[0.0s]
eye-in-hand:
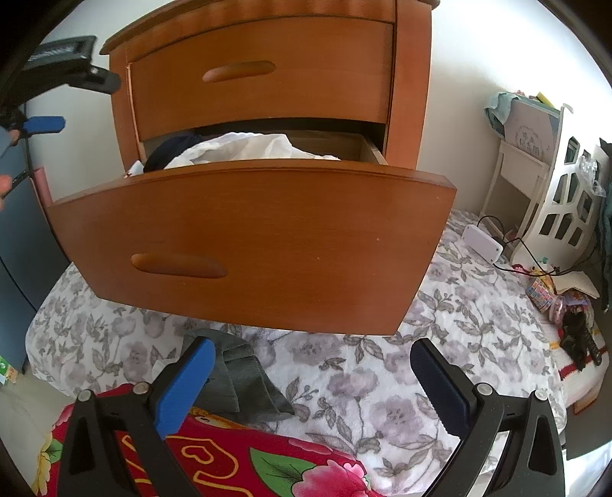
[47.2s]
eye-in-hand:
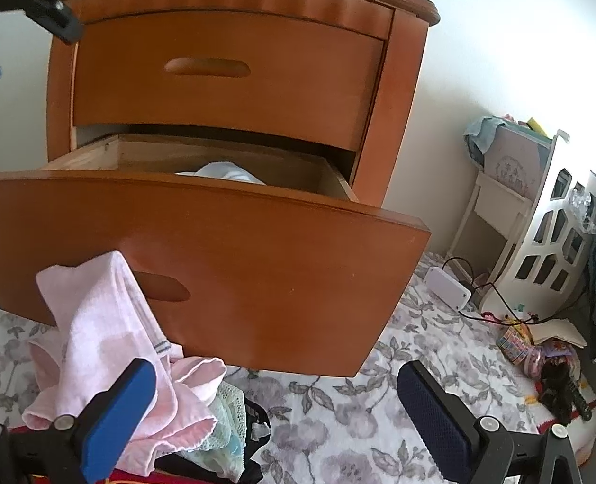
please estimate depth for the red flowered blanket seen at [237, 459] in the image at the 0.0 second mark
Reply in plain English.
About 104 millimeters.
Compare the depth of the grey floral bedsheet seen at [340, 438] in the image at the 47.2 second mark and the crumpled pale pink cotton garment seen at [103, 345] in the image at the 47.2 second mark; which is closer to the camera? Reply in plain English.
The closer one is the crumpled pale pink cotton garment.
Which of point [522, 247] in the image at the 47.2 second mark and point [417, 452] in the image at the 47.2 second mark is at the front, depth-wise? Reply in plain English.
Looks like point [417, 452] in the image at the 47.2 second mark.
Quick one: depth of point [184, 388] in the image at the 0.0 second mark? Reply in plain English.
It's roughly 72 millimeters from the lens.
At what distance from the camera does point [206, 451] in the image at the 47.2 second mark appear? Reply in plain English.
The camera is 167 millimeters from point [206, 451] in the image at the 47.2 second mark.
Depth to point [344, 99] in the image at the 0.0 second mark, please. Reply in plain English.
The depth is 234 millimeters.
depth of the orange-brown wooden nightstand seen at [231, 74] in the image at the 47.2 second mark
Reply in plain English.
Somewhere near 286 millimeters.
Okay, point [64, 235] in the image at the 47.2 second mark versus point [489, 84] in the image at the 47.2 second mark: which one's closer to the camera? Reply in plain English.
It looks like point [64, 235] in the image at the 47.2 second mark is nearer.
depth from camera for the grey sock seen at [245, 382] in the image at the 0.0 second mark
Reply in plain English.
The camera is 266 millimeters from the grey sock seen at [245, 382] in the image at the 0.0 second mark.
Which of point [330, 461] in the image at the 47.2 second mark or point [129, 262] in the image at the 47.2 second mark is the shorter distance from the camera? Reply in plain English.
That would be point [129, 262] in the image at the 47.2 second mark.
